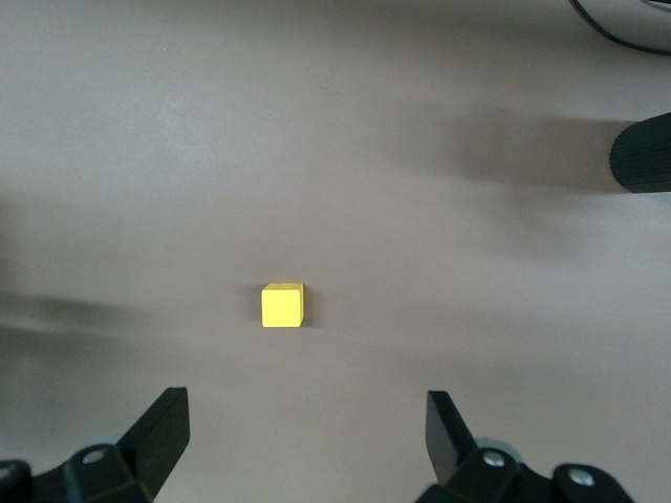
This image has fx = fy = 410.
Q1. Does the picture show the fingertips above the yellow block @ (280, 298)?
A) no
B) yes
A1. A

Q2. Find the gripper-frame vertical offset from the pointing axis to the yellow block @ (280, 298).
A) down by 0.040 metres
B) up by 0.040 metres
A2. A

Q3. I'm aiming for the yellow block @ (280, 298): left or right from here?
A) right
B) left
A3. B

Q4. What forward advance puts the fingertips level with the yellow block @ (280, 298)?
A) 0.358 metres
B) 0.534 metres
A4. A

